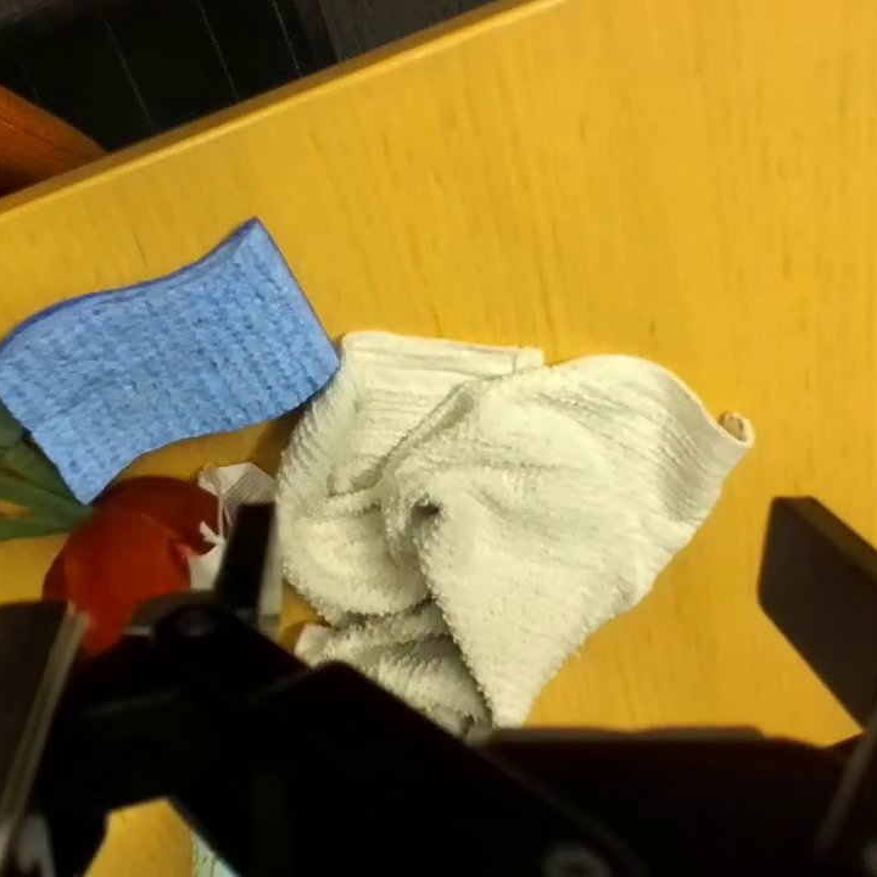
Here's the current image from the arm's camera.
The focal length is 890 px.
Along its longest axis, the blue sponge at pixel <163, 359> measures 108 millimeters.
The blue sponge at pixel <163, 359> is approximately 57 millimeters in width.
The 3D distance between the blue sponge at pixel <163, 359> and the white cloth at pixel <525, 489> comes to 146 millimeters.
